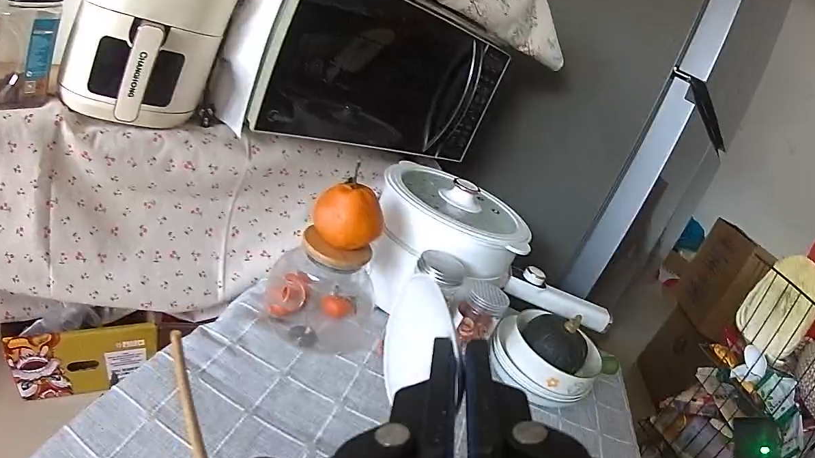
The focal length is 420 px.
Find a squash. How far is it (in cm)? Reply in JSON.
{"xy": [555, 338], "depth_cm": 54.7}
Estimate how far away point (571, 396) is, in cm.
54.6
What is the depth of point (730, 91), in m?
0.862
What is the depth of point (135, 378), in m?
0.302
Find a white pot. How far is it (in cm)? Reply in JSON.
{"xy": [430, 208], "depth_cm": 52.9}
